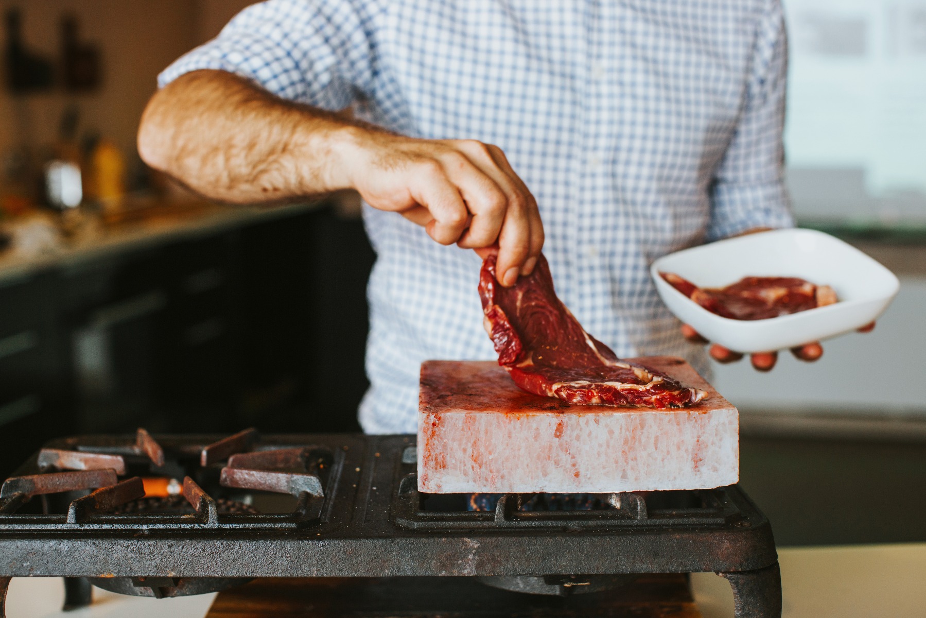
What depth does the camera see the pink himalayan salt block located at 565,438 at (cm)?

75.7 cm

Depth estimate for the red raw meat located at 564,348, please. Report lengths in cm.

83.8 cm

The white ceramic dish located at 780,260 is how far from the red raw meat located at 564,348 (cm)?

29.1 cm

